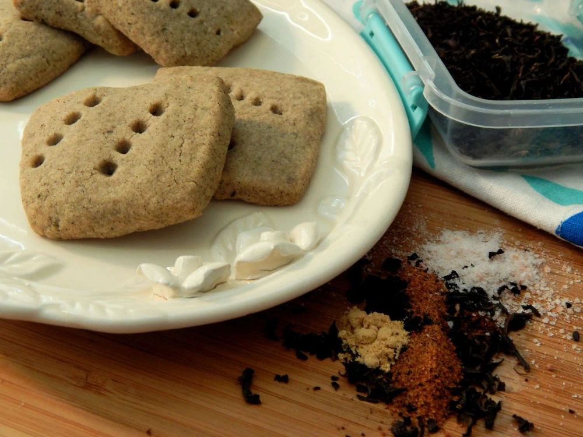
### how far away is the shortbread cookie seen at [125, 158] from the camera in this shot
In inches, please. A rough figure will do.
11 inches

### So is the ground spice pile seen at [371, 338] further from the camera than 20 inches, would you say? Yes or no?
No

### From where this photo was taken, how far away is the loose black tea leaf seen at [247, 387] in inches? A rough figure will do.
11 inches

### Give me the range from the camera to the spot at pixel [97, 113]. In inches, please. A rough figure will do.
12 inches

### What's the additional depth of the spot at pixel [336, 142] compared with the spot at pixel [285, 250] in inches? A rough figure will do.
2 inches

